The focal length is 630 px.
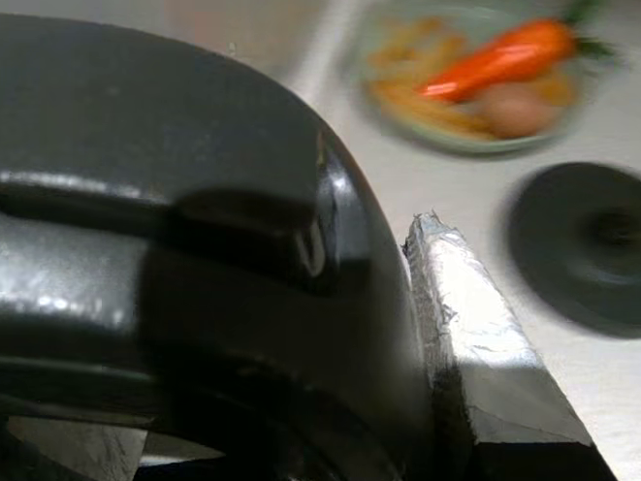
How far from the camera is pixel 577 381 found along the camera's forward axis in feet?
1.369

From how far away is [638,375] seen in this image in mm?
423

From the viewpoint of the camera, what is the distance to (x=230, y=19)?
56.7 centimetres

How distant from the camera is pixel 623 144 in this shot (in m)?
0.542

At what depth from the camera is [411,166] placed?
0.525 meters

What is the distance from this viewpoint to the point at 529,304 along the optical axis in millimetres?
450
